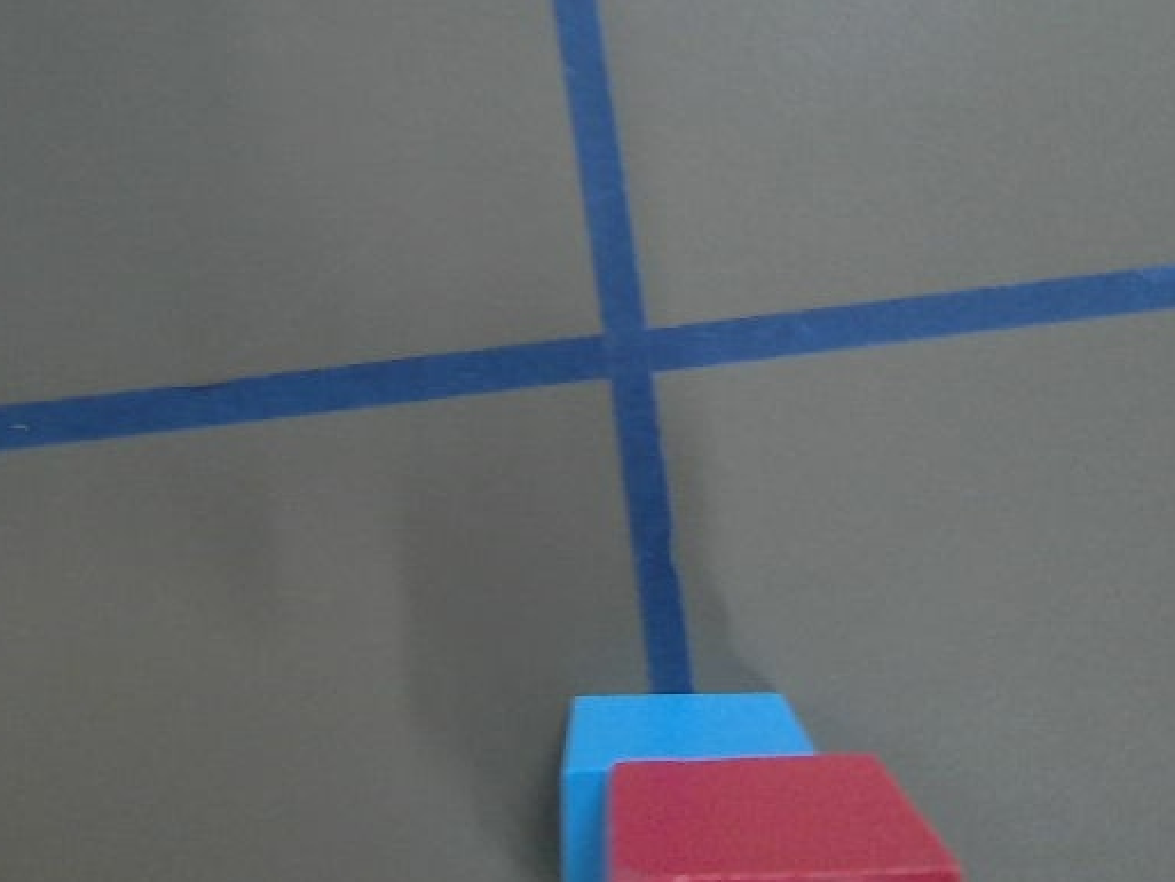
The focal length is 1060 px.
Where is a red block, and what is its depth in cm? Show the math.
Location: (750, 841)
Endpoints: (608, 843), (940, 843)
Size in pixels = 940 - 608 = 332 px
Actual size: about 4.9 cm
Distance from the camera = focal length * actual size / size in pixels = 1060 * 4.9 / 332 = 15.6 cm
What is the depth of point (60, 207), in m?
0.24
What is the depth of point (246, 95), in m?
0.24
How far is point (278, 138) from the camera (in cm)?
24.0
